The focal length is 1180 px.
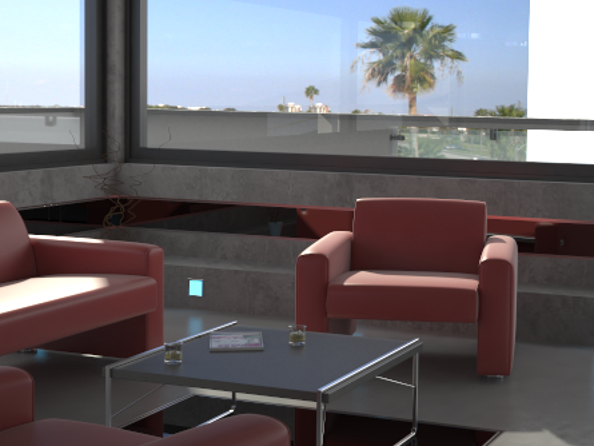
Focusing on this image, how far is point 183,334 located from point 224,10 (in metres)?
2.56

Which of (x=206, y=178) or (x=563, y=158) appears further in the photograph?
(x=206, y=178)

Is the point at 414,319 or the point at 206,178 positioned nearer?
the point at 414,319

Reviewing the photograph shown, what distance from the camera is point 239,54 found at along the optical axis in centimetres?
872

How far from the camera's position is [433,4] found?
801 cm

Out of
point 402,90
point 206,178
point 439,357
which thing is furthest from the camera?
point 206,178

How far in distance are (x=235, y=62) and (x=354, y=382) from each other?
4553mm

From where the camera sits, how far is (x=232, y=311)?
8.28m

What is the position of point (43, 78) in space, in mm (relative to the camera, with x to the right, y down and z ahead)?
(-1767, -1020, 8485)

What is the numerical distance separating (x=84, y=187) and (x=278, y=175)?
1.42 m

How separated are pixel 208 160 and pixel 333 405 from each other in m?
3.39

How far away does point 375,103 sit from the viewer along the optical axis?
828cm

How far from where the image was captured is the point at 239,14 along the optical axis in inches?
342

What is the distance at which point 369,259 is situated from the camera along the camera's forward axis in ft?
23.2

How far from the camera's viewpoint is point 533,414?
5654mm

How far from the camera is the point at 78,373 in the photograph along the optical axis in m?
6.56

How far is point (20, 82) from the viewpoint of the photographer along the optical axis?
828 centimetres

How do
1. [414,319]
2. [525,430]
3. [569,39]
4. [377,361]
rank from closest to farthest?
[377,361], [525,430], [414,319], [569,39]

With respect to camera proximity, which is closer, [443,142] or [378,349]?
[378,349]

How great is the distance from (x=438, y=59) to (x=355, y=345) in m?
3.33

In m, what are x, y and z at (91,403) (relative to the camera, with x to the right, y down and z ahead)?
(-0.99, 0.87, 5.93)

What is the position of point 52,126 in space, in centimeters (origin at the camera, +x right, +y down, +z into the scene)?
(-172, -69, 861)

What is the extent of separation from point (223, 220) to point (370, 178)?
1206 millimetres
